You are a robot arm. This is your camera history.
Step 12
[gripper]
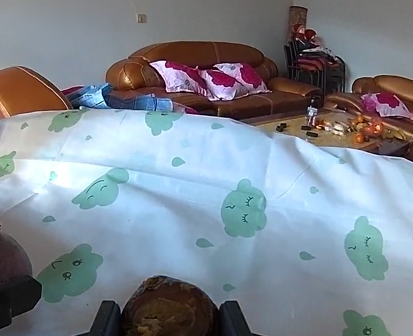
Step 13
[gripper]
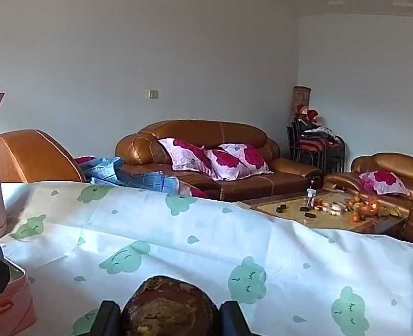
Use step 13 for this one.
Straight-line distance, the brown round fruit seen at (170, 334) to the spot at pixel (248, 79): four hundred one centimetres.
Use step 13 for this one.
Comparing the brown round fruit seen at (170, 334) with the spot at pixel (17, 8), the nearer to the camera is the brown round fruit seen at (170, 334).
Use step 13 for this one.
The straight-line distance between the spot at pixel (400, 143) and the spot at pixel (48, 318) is four hundred twenty-seven centimetres.
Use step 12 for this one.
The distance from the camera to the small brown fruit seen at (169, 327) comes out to ten centimetres.
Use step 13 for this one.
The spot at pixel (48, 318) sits twenty-three centimetres from the camera.
